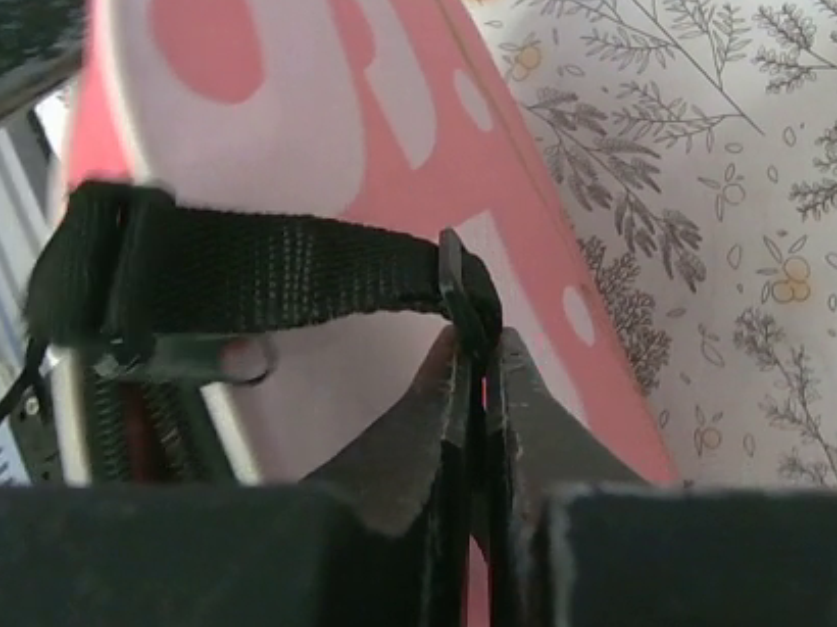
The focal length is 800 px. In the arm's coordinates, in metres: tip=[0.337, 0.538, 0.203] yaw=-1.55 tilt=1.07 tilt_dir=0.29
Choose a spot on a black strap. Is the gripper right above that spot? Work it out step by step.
Black strap: at (143, 280)
Where the gripper would land: (685, 348)
Gap right in the picture ≈ -0.024 m
Gap up in the picture ≈ 0.009 m
Picture right, in the arm's axes = (cos(yaw), sin(yaw)) = (cos(-1.55), sin(-1.55)) = (0.021, -1.000)
Picture up, in the arm's axes = (-sin(yaw), cos(yaw)) = (1.000, 0.021)
Move = gap right · picture right + gap up · picture up = -0.024 · (0.021, -1.000) + 0.009 · (1.000, 0.021) = (0.008, 0.024) m
New position = tip + move = (0.337, 0.538) + (0.008, 0.024) = (0.345, 0.562) m
Distance to move = √(0.008² + 0.024²) = 0.025 m
Lined up (within 0.02 m)? 0.025 ≥ 0.02, so no
